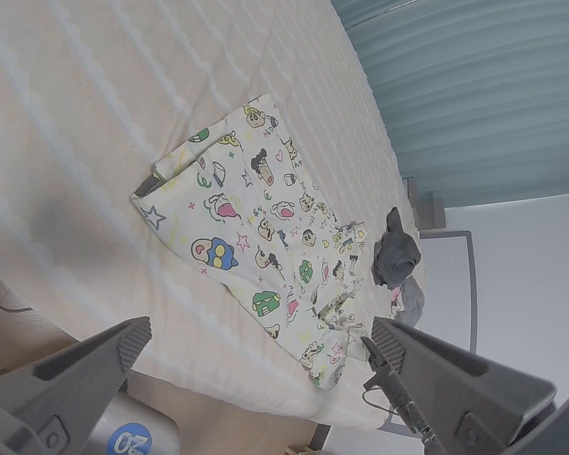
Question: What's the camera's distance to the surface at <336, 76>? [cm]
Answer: It's roughly 73.9 centimetres from the lens.

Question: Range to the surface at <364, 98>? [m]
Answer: Somewhere near 1.010 metres.

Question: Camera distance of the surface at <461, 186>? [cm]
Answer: Around 174.3 centimetres.

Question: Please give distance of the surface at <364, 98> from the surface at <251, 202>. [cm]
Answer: About 99.1 centimetres apart.

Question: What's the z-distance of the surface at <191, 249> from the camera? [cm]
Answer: 24.7 centimetres or so.

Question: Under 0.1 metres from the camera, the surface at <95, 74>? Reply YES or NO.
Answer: NO

